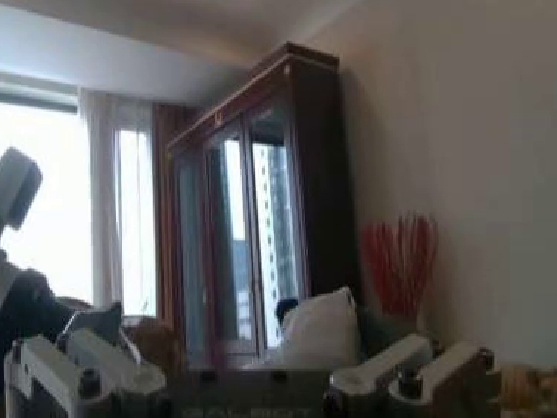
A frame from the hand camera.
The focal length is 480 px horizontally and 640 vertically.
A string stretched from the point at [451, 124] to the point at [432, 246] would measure 1.6 feet.
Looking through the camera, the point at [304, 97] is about 9.5 feet away.
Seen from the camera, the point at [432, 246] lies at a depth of 8.5 feet.
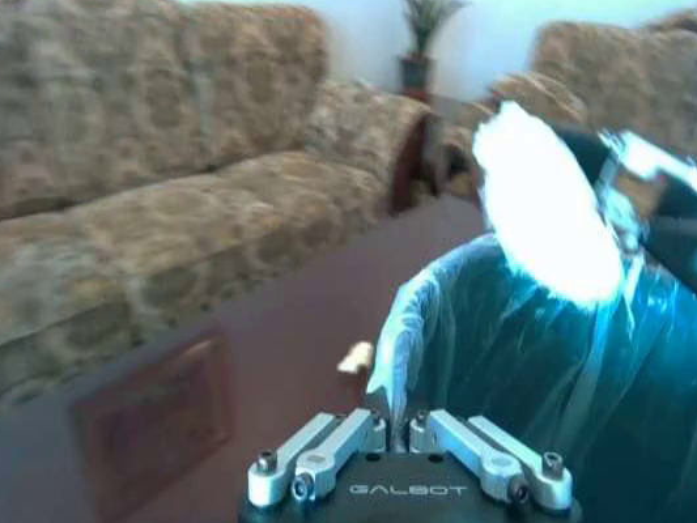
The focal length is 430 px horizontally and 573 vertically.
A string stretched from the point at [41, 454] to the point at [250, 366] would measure 1.1 feet.
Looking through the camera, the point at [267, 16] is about 6.8 feet away.
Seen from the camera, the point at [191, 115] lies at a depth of 6.1 feet.
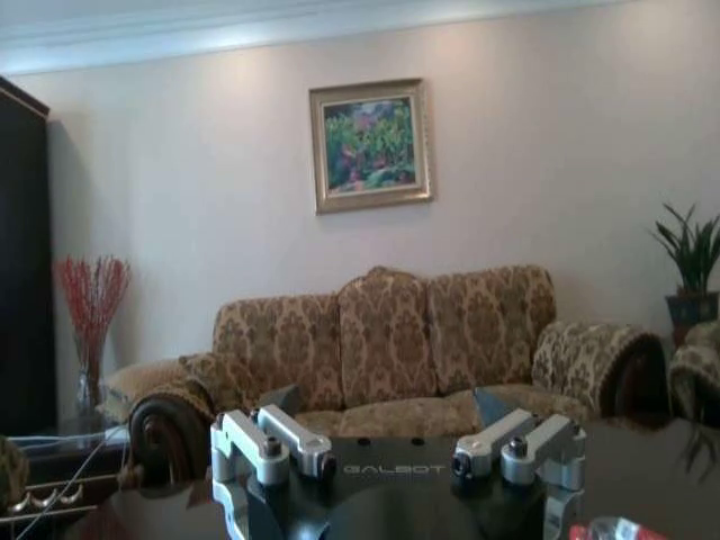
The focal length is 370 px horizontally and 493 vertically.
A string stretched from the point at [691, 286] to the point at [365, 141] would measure 7.3 feet.
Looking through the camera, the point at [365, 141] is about 8.4 feet away.
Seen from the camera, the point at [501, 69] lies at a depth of 8.6 feet.
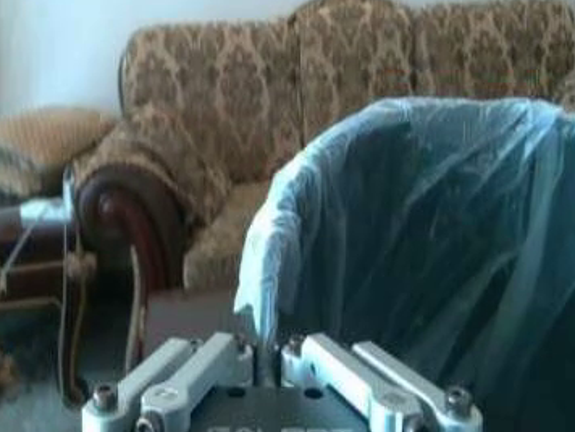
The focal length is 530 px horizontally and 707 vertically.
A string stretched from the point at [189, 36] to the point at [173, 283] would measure 2.9 feet.
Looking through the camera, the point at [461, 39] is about 7.9 feet away.
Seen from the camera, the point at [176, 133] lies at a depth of 6.0 feet.
